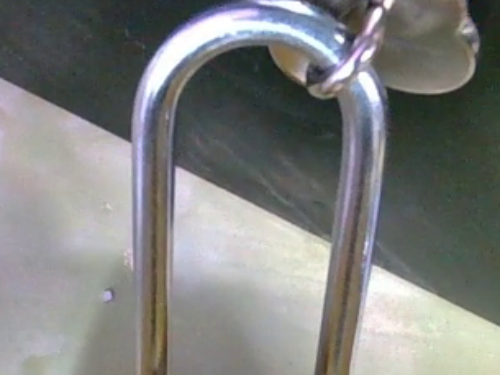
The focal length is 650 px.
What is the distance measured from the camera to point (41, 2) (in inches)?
3.22

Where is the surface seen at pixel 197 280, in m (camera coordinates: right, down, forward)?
(-0.009, 0.015, 0.105)

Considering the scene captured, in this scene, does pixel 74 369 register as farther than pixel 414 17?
Yes

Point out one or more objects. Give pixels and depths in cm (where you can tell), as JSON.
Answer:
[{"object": "small ring", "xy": [339, 71]}, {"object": "shackle", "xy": [356, 248], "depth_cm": 7.1}]

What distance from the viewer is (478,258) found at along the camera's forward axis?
0.105 meters

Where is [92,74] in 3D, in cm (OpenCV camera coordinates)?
(-2.3, -1.6, 9.3)

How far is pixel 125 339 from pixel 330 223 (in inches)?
1.56

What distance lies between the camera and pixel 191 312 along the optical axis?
103 millimetres

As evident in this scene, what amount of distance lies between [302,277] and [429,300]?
0.089ft

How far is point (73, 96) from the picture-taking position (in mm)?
99

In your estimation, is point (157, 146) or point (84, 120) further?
point (84, 120)

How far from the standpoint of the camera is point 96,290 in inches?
3.87

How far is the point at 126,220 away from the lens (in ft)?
0.338

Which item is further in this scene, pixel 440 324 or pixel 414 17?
pixel 440 324

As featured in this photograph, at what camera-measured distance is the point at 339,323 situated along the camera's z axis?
75 mm

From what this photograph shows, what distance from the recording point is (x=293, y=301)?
0.364 feet

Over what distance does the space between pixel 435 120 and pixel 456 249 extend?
0.108 feet
